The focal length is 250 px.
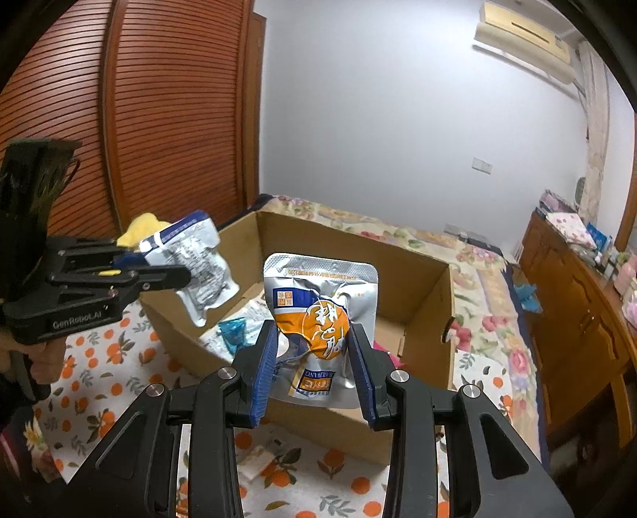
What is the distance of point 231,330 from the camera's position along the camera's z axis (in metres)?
0.290

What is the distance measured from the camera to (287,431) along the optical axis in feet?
0.728

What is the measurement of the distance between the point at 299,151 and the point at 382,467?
2.215m

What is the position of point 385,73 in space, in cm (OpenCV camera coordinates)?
(55.8, -145.3, 139.8)

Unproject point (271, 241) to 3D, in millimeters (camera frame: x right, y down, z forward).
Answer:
(-67, -37, 402)

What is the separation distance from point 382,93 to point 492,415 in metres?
2.047

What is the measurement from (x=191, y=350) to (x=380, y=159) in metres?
1.971

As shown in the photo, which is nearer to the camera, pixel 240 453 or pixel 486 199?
pixel 240 453

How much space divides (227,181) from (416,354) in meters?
1.174

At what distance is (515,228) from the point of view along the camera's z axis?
1.552 m

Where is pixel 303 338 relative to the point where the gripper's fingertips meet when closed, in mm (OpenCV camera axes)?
(-5, -1, -15)

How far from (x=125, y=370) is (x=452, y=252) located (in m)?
1.347

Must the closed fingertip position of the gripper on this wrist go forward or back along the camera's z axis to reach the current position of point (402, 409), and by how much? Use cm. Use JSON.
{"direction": "back", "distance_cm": 6.5}

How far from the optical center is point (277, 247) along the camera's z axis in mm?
401

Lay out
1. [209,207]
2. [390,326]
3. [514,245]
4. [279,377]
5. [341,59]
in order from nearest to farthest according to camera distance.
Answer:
[279,377] → [390,326] → [209,207] → [341,59] → [514,245]

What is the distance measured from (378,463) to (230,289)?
0.774ft

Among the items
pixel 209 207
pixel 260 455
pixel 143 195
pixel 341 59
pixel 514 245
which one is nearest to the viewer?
pixel 260 455

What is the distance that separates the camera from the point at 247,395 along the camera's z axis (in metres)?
0.072

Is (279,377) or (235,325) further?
(235,325)

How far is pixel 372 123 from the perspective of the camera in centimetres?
166.9

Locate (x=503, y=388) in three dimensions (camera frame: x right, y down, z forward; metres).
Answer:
(0.287, 0.186, 0.247)

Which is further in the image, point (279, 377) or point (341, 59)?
point (341, 59)

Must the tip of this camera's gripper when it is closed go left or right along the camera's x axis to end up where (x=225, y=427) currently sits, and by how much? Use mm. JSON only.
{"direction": "left", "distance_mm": 26}

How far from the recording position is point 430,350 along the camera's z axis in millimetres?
224

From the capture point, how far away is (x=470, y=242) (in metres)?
1.731

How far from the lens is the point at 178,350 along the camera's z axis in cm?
22.4

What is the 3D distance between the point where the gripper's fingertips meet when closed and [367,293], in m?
0.038
